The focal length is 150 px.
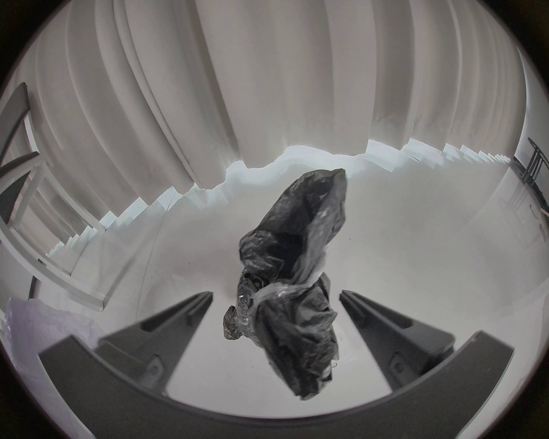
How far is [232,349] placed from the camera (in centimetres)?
15.7

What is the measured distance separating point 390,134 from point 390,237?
310mm

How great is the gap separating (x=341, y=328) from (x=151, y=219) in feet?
1.75

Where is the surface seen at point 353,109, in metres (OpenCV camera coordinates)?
(0.174, -0.241, 0.252)

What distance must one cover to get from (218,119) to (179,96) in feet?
0.40

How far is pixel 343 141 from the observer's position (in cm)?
31.5

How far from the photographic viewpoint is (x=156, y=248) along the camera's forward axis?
0.966ft

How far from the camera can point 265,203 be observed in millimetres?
324

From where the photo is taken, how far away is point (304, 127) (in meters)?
0.35

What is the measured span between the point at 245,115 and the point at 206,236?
0.884 feet

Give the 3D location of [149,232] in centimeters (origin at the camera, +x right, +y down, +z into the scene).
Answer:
(-34.8, 3.4, 33.8)

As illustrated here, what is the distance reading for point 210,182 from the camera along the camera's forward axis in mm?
332

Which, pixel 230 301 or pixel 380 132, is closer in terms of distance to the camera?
pixel 230 301

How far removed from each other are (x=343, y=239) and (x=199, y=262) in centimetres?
26.3

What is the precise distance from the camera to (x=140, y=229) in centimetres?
35.5

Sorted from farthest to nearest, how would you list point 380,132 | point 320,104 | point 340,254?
1. point 380,132
2. point 320,104
3. point 340,254

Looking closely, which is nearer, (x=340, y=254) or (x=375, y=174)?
(x=340, y=254)

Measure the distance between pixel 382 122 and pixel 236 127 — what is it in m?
0.39

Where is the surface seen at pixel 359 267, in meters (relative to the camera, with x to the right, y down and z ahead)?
(0.131, 0.072, 0.201)

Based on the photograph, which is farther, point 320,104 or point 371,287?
point 320,104

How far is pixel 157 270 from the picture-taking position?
0.26 metres

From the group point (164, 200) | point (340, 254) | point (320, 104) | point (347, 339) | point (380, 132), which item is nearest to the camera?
point (347, 339)

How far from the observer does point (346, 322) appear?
0.516 ft
